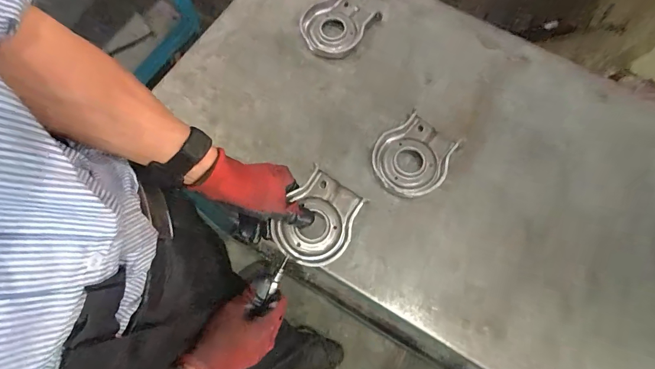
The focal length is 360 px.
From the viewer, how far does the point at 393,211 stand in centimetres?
49.8

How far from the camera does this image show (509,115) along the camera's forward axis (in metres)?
0.54

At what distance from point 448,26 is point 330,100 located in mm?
249

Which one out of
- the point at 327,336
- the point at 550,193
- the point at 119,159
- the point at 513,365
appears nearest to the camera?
the point at 119,159

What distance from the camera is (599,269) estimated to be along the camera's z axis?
0.47 metres

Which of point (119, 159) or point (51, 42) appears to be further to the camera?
point (119, 159)

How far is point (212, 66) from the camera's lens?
1.891ft

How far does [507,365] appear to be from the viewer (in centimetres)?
43.3

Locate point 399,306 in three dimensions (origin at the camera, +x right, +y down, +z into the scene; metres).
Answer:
(0.093, 0.156, 0.457)

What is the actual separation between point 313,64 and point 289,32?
0.07 metres

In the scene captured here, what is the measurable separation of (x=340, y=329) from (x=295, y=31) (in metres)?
0.89

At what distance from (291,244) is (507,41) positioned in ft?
1.63

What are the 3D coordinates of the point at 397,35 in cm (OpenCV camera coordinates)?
(12.1, -25.8, 61.7)

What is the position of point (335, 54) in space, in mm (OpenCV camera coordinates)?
(13, -211, 579)

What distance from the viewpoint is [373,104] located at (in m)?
0.56

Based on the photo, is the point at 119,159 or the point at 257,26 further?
the point at 257,26

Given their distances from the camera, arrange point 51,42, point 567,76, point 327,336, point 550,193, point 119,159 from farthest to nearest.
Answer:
1. point 327,336
2. point 567,76
3. point 550,193
4. point 119,159
5. point 51,42

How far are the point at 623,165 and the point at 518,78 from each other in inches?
7.67

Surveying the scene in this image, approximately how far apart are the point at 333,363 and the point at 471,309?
775mm

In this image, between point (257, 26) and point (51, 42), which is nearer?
point (51, 42)

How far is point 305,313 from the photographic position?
113.1cm

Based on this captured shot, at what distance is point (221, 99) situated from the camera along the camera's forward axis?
1.848 feet

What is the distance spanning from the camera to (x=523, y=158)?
525 mm
